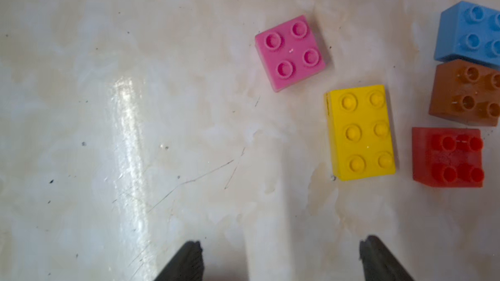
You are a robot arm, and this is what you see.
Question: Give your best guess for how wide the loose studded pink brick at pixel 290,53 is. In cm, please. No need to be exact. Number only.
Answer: 3

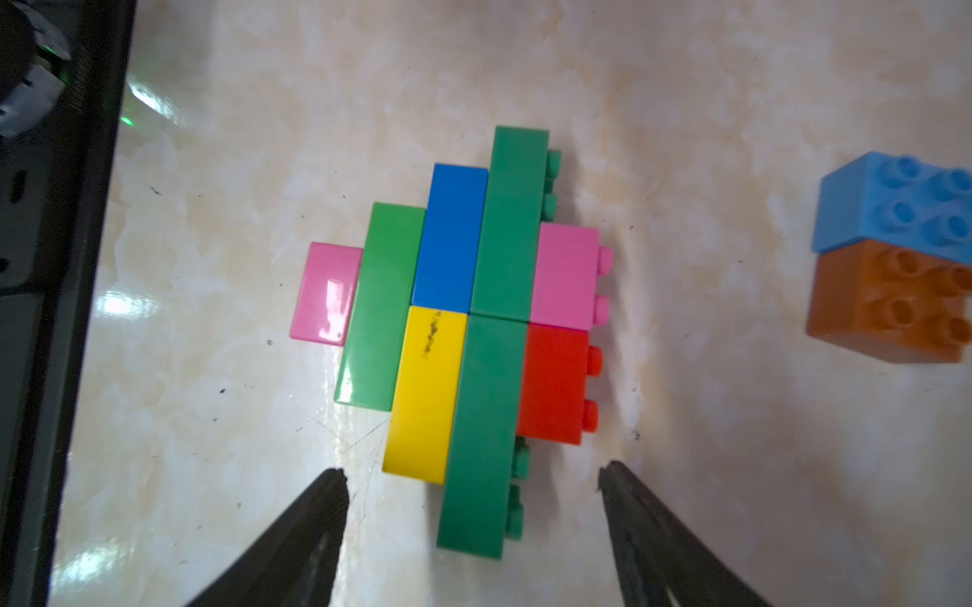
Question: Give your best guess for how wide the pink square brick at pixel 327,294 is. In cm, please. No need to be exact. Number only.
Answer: 2

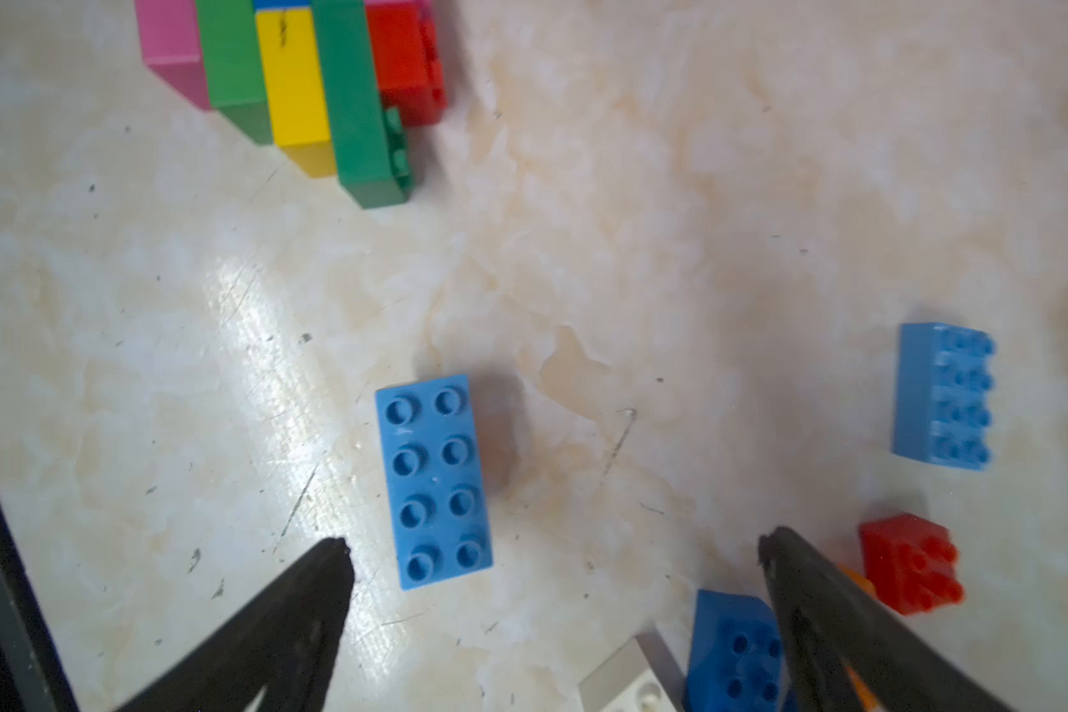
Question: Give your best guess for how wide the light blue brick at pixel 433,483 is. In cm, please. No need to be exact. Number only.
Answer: 3

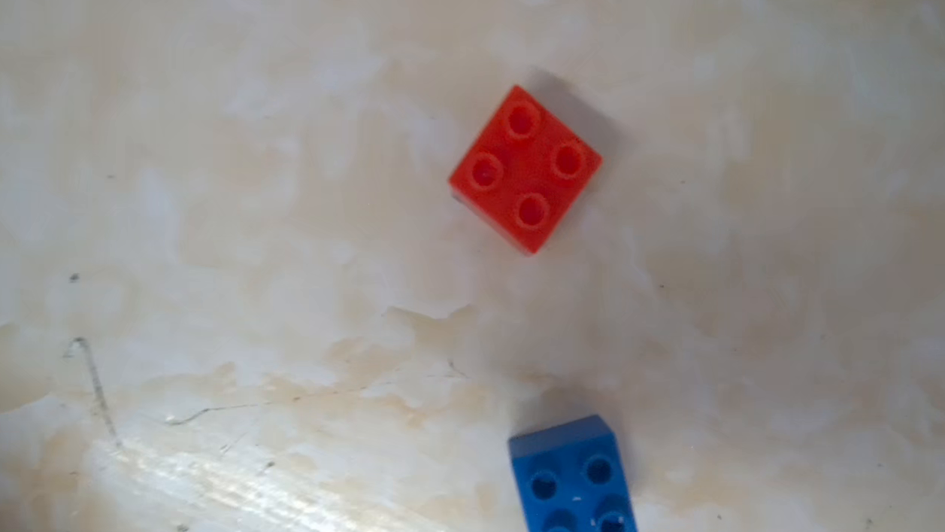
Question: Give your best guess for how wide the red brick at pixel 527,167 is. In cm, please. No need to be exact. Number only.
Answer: 3

